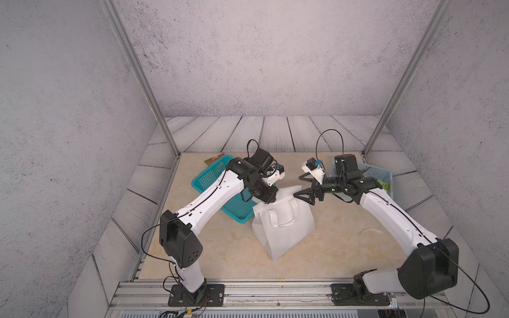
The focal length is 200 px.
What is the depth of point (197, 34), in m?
0.797
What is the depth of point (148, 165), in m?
0.973
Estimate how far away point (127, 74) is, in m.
0.830
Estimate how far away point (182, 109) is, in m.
1.048
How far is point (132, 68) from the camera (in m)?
0.855
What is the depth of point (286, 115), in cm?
107.9
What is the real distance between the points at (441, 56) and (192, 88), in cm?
102.7
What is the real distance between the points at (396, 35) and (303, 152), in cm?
69.2
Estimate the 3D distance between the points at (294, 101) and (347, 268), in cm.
79.5
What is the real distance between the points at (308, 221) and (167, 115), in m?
0.891
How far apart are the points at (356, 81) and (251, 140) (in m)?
0.633
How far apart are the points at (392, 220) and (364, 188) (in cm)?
10.9
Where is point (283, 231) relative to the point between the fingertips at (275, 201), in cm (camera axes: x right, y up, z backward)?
3.1, -11.2, 0.6
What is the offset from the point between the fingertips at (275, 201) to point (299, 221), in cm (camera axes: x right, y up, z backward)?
10.3, -8.6, -3.7
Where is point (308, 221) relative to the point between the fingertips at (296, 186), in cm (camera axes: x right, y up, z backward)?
6.2, -14.6, -5.3
